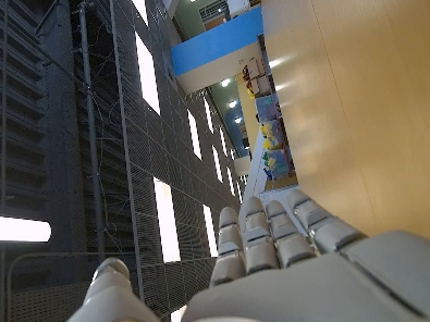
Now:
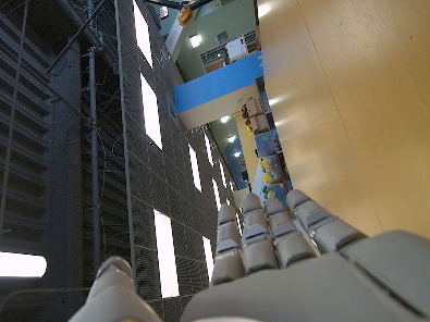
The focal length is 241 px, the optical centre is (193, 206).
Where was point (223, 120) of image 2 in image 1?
[224, 83]
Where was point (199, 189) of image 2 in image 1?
[199, 157]
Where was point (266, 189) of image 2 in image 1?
[266, 156]
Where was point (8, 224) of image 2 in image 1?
[9, 192]
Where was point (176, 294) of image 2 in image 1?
[178, 259]
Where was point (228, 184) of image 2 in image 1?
[228, 151]
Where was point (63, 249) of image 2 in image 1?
[66, 216]
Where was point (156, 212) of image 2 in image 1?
[155, 180]
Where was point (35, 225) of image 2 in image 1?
[36, 194]
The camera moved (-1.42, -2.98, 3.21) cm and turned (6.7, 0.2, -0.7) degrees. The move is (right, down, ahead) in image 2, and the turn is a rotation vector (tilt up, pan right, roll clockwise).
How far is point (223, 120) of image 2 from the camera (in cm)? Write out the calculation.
In image 1: (224, 83)
Lens distortion: small, but non-square pixels can throw off triangulation
Depth by eye ≈ 485.3 cm
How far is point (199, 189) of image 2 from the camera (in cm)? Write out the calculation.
In image 1: (199, 157)
Lens distortion: small
Corrected for the turn = (199, 157) rotated by (-6.7, -0.2, 0.7) degrees = (198, 186)
Shift in y = 186 − 189 = -3 px, too small to triangulate
Depth by eye ≈ 475.5 cm
